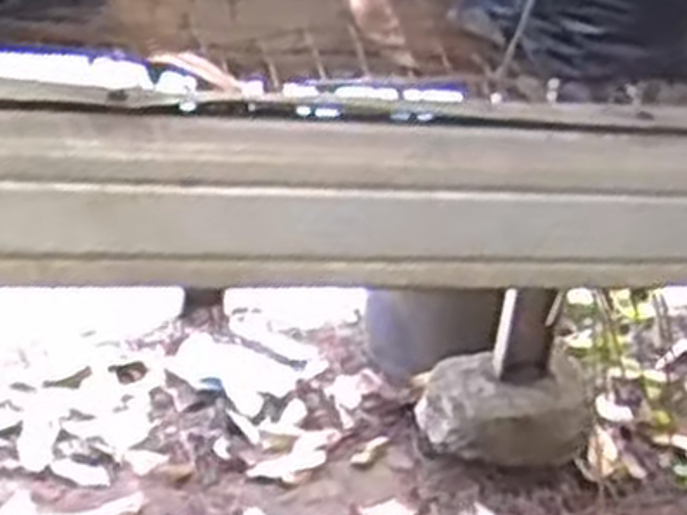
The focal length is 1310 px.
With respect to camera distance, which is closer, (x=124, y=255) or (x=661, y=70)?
(x=124, y=255)

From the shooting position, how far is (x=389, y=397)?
185.5 cm

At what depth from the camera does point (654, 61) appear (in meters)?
0.749

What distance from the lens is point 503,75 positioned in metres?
0.732

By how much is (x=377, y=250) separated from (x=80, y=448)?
1159 millimetres

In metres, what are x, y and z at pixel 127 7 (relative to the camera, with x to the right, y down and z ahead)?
(-0.145, -0.168, 0.876)

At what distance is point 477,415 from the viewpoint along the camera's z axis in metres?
1.700

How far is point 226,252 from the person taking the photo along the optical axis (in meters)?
0.559

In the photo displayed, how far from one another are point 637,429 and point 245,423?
54.5 centimetres

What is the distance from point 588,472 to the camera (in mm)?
1697

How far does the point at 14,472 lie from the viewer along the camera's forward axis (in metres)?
1.599

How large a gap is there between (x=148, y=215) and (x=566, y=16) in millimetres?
296

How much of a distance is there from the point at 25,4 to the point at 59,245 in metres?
0.143

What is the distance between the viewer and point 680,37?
2.453ft

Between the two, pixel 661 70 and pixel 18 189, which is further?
pixel 661 70

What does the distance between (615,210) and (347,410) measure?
1255 millimetres

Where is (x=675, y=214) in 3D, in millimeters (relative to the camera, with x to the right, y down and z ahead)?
(155, -20, 608)

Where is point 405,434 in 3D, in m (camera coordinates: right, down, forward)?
(0.084, 0.239, 1.769)

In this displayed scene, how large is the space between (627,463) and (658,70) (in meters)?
1.075

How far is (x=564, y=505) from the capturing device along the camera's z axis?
1638 millimetres
